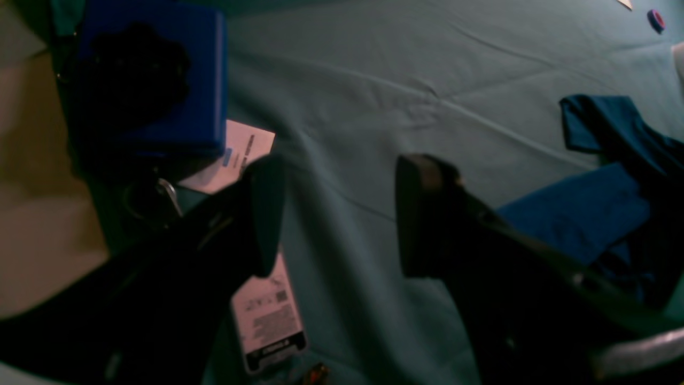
1. I'm checking: the point at (551,135) further than 70 centimetres from the camera? (Y/N)
N.
2. Camera distance of the point at (438,22), in cm?
Roughly 36.8 centimetres.
3. Depth estimate for the point at (51,247), please. Answer in cm.
Approximately 21.4 centimetres.
4. Looking at this photo, what's the depth of the point at (58,272), in cm?
It's 21.2 centimetres away.
5. Estimate the distance between the camera and the point at (390,310). Answer in cm.
That's 26.7 centimetres.
